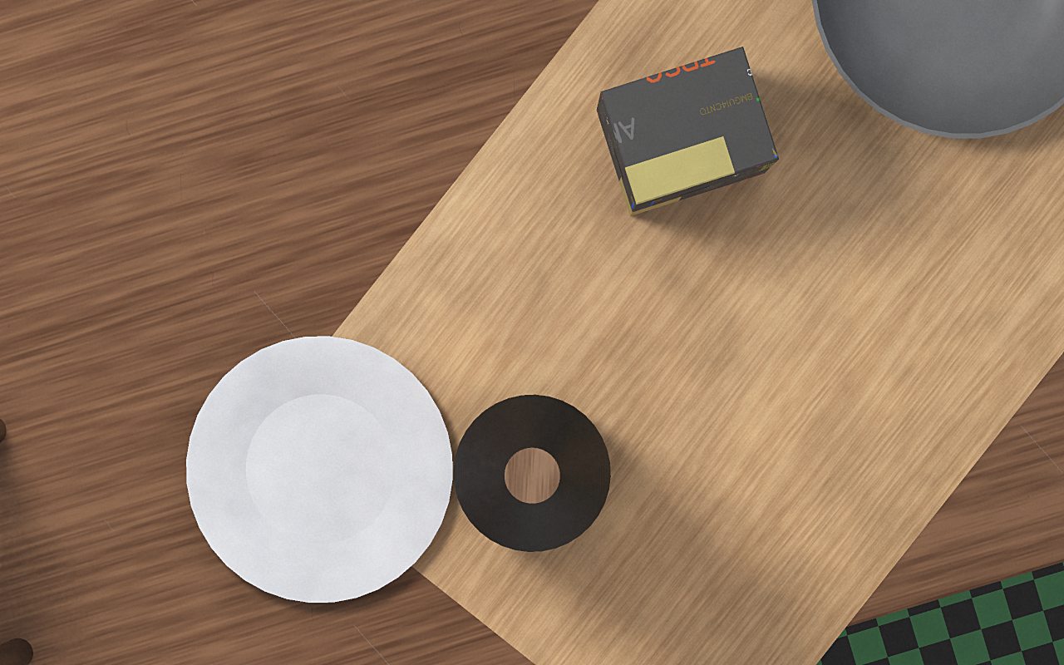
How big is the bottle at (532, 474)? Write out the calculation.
Real size ≈ 8.7 cm
Edges: (532, 395), (532, 551)
Apparent size = 551 − 395 = 156 px
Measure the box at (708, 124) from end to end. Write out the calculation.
Real size ≈ 9.7 cm
Edges: (611, 155), (762, 107)
Apparent size = √((762 − 611)² + (155 − 107)²) = 158 px
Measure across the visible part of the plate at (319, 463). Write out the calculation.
Real size ≈ 16.2 cm
Edges: (319, 337), (319, 602)
Apparent size = 602 − 337 = 265 px
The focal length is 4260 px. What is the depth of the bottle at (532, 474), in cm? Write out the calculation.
Distance = focal length × real size / apparent size = 4260 × 8.7 / 156 = 237.6 cm
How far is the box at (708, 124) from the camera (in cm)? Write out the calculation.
Distance = focal length × real size / apparent size = 4260 × 9.7 / 158 = 261.5 cm
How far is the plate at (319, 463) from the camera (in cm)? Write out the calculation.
Distance = focal length × real size / apparent size = 4260 × 16.2 / 265 = 260.4 cm
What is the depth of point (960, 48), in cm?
261.6
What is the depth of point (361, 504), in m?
2.611
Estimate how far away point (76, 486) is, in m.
2.616
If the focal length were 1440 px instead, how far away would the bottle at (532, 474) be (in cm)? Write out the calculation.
Distance = focal length × real size / apparent size = 1440 × 8.7 / 156 = 80.3 cm
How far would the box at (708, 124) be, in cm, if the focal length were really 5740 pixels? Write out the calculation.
Distance = focal length × real size / apparent size = 5740 × 9.7 / 158 = 352.4 cm
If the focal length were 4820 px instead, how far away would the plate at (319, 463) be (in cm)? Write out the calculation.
Distance = focal length × real size / apparent size = 4820 × 16.2 / 265 = 294.7 cm
